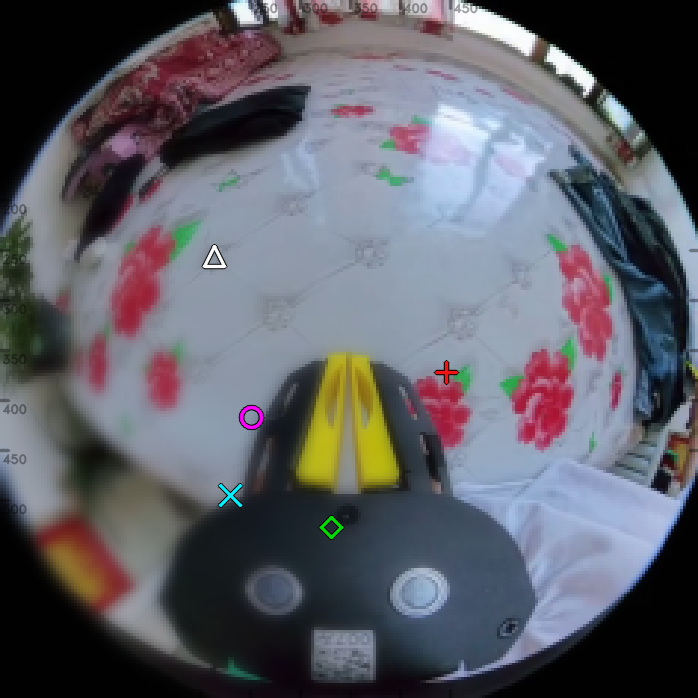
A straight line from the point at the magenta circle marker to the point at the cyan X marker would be ten centimetres long.
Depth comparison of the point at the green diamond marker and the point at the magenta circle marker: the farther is the point at the magenta circle marker.
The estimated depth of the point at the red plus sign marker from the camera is seventeen centimetres.
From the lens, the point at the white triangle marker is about eighteen centimetres away.
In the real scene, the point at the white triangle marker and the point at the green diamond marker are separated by twenty-five centimetres, point to point.
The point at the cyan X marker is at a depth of seventeen centimetres.
